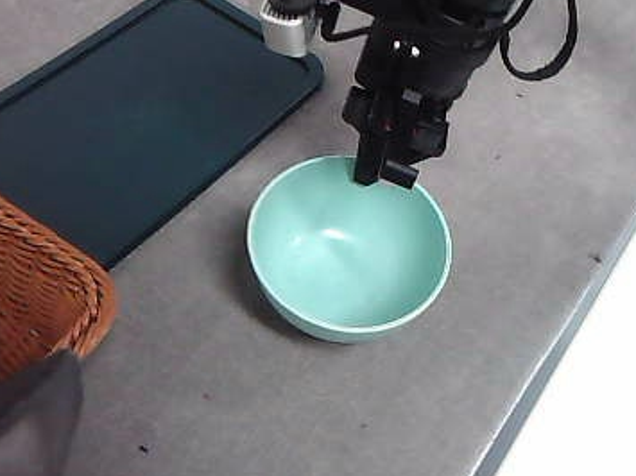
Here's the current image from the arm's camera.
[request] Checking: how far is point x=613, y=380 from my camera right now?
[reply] Depth: 51.5 cm.
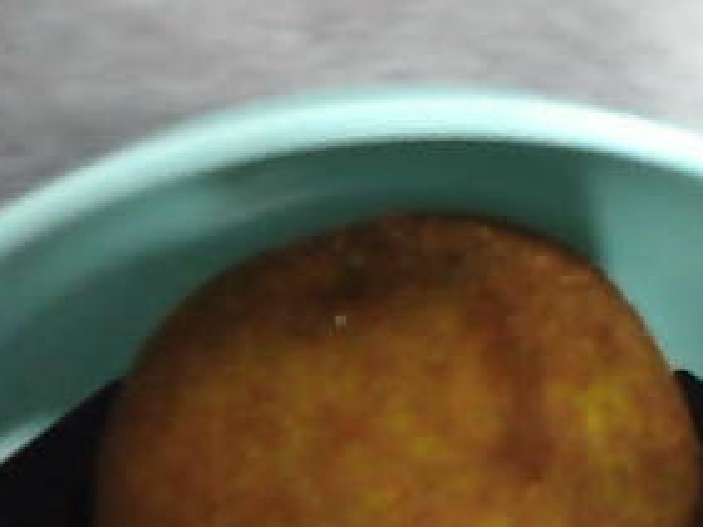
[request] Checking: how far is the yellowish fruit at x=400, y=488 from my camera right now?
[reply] Depth: 8.6 cm.
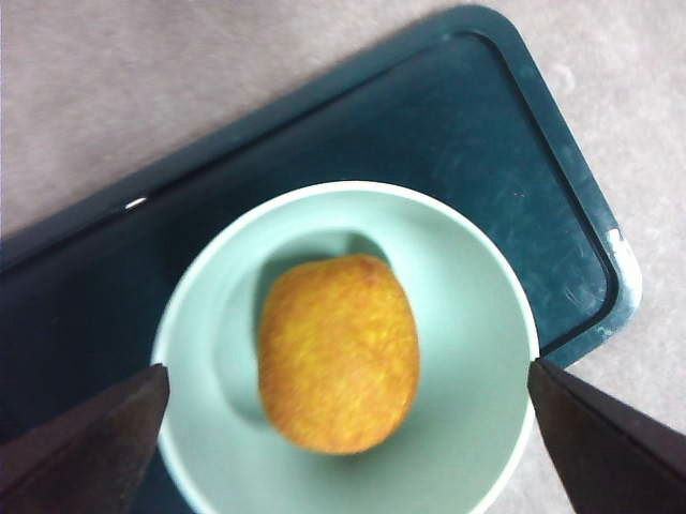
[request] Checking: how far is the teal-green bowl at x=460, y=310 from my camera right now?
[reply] Depth: 18.7 cm.
